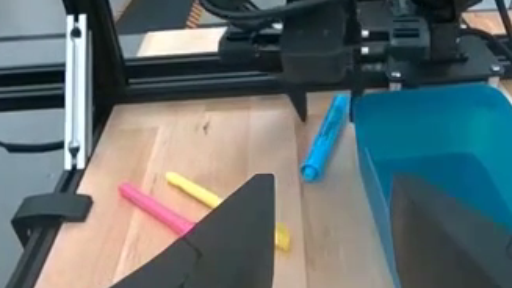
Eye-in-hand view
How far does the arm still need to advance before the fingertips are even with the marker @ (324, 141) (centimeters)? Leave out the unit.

32.8

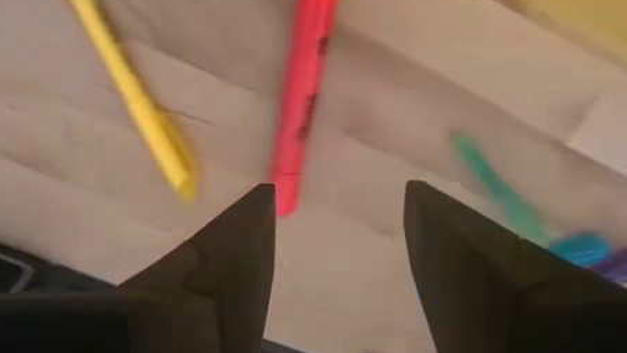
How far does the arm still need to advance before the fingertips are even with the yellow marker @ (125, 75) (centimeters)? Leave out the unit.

11.8

